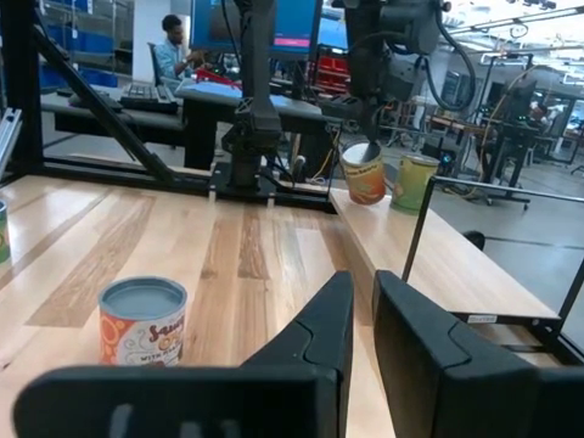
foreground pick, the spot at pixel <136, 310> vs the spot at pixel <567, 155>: the spot at pixel <136, 310>
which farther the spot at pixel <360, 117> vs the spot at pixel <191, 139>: the spot at pixel <191, 139>
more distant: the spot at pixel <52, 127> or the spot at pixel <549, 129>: the spot at pixel <549, 129>
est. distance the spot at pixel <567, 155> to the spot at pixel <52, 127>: 200.2 in
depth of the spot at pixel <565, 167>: 173.8 in
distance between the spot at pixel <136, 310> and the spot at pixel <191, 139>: 35.8 in
